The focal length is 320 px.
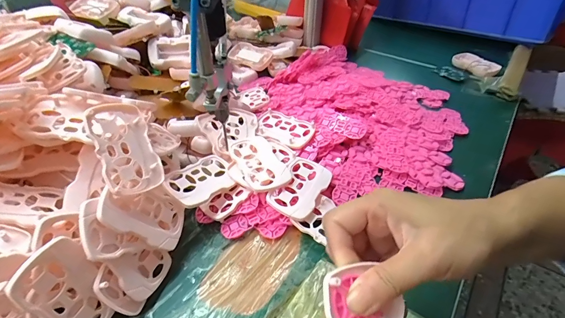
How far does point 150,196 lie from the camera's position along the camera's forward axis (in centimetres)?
32.2

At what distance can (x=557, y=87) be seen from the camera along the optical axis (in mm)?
1082

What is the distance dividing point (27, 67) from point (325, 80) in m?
0.42

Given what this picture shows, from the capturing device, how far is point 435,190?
16.04 inches

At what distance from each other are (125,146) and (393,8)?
2.688 ft

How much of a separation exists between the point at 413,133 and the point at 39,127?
0.47 metres

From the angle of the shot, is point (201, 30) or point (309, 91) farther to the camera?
point (309, 91)

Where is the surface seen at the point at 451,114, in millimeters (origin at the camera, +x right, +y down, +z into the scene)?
(287, -76, 544)

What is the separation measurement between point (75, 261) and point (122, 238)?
38mm

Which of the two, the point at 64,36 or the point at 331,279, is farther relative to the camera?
the point at 64,36

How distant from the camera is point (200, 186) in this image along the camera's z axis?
14.42 inches

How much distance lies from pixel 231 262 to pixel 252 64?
0.42m

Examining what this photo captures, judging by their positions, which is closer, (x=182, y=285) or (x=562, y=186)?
(x=562, y=186)

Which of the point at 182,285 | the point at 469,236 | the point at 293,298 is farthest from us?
the point at 182,285

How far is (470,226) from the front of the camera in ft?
0.61

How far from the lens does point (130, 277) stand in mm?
290

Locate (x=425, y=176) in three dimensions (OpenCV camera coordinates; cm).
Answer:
(18.8, 2.3, 42.0)

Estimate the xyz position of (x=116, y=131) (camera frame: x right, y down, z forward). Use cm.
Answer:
(-15.8, -2.7, 30.4)

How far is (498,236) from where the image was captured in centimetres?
19.3

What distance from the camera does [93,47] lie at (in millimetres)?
447

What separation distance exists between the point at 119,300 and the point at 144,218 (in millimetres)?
73

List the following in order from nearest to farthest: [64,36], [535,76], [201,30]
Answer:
[201,30] < [64,36] < [535,76]

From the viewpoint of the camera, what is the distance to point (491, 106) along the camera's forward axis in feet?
1.89
